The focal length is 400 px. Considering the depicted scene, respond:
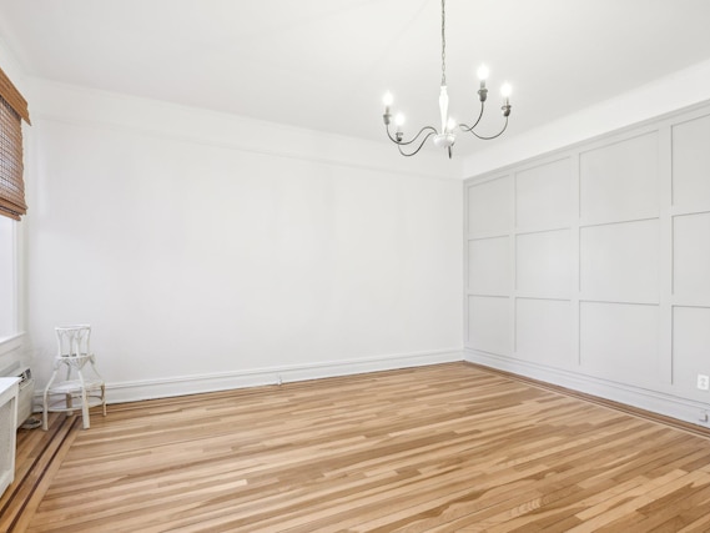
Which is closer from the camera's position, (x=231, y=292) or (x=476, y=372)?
(x=231, y=292)

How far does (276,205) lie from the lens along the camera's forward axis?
4515mm

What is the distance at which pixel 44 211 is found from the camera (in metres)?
3.53

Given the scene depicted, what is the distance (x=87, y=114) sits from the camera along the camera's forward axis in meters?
3.67

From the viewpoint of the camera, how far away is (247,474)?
244cm

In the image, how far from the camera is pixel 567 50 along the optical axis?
10.1 feet

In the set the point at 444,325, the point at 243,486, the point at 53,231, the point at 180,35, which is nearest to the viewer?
the point at 243,486

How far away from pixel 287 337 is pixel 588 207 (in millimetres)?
3523

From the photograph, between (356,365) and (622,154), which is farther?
(356,365)

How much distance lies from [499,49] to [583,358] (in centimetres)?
316

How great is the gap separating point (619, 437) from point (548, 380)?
1.55 m

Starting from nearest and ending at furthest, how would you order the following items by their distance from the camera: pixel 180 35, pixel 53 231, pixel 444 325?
pixel 180 35
pixel 53 231
pixel 444 325

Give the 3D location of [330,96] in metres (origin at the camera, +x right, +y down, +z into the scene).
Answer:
(-0.24, -1.64, 3.86)

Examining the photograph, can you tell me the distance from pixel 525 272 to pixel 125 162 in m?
4.56

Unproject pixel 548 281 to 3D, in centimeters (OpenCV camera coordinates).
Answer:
(222, 17, 461)

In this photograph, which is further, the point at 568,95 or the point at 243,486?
the point at 568,95

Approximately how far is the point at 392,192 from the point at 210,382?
3175 mm

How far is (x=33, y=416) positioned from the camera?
3.31 meters

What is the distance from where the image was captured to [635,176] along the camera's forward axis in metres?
3.79

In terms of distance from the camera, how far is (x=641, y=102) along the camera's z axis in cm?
367

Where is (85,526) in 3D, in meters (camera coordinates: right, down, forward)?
(-1.31, 1.26, 1.92)

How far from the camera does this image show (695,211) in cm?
335

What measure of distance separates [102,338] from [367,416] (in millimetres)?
2572
